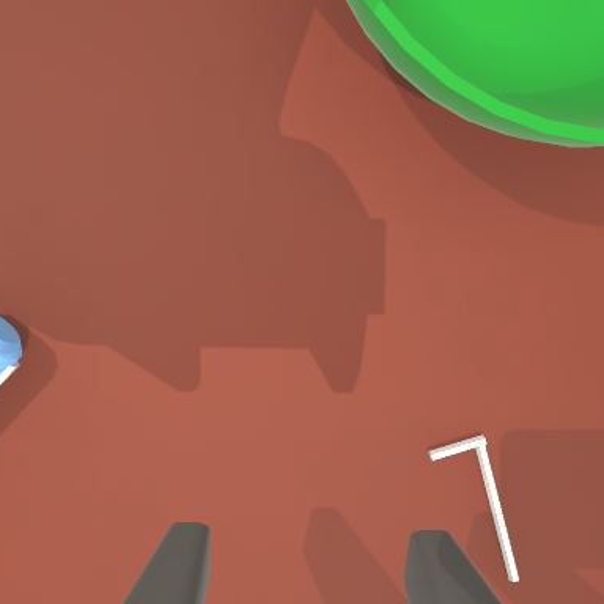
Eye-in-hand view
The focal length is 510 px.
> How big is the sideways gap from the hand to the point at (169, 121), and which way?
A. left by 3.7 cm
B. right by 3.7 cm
A. left by 3.7 cm
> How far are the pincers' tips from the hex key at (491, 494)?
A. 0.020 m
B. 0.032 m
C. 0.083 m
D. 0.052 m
C. 0.083 m
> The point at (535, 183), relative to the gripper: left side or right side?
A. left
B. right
B. right
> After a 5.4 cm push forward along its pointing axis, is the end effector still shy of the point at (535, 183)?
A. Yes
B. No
A. Yes
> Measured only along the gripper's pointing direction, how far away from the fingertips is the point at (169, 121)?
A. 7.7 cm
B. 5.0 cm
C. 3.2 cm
A. 7.7 cm
